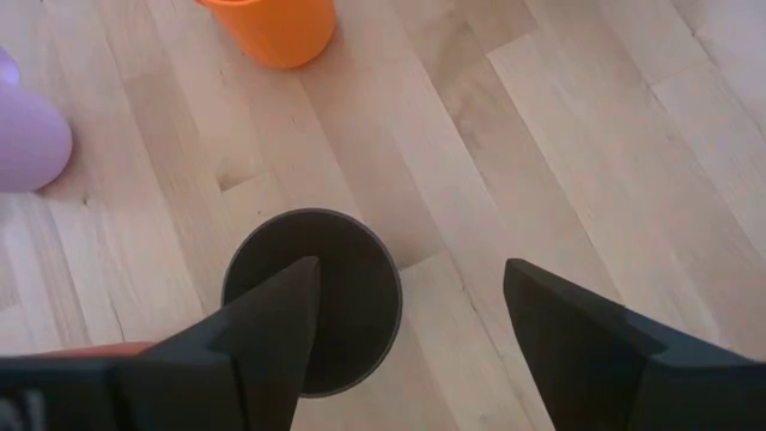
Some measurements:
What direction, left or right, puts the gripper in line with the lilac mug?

Confirmed: left.

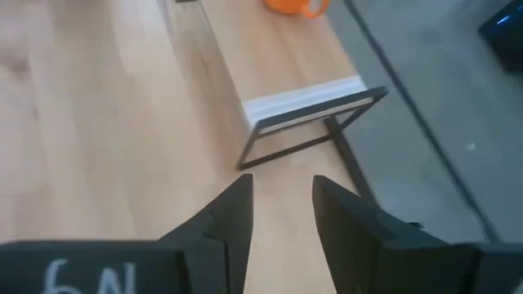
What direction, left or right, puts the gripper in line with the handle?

Confirmed: right.

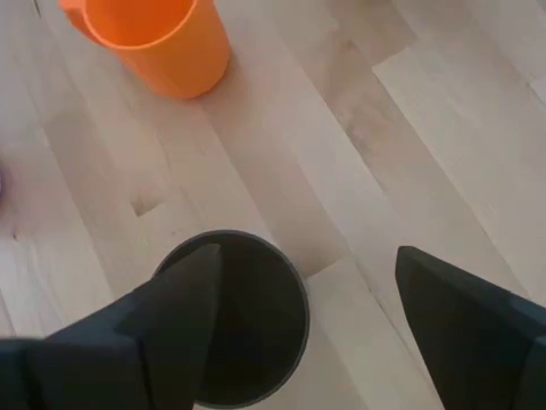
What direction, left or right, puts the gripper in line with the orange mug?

Confirmed: left.

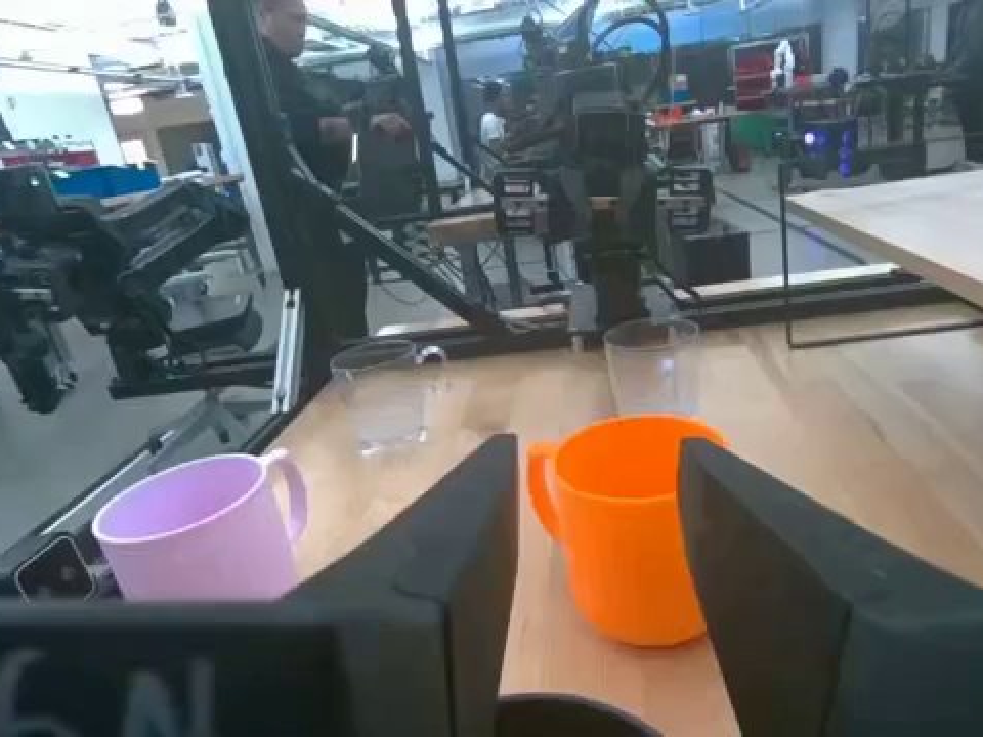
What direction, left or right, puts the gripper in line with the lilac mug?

Confirmed: left.

